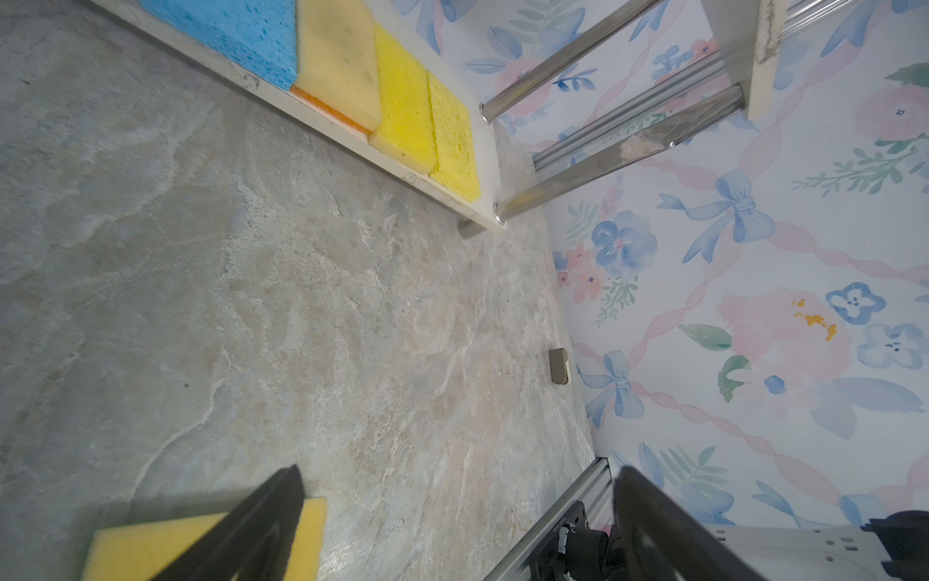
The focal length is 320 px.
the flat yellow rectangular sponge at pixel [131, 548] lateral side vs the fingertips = left
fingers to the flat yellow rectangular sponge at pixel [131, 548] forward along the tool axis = 3 cm
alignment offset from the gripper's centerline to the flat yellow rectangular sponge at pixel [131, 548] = left 16 cm / down 8 cm
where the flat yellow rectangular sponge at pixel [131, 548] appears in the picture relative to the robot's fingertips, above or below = below
